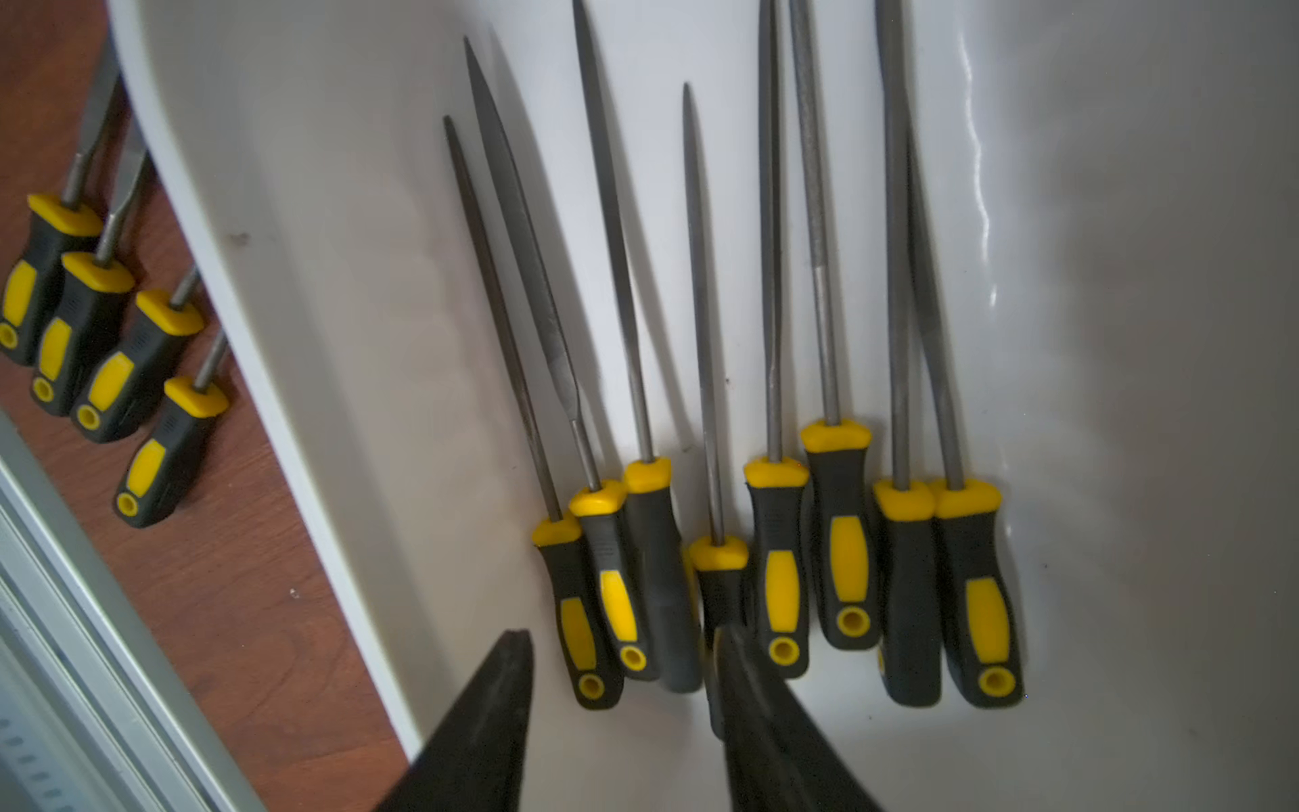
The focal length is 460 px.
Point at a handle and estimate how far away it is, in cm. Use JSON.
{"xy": [981, 638], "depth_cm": 12.0}
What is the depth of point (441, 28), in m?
0.118
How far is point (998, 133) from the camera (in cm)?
10.2
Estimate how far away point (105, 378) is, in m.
0.158
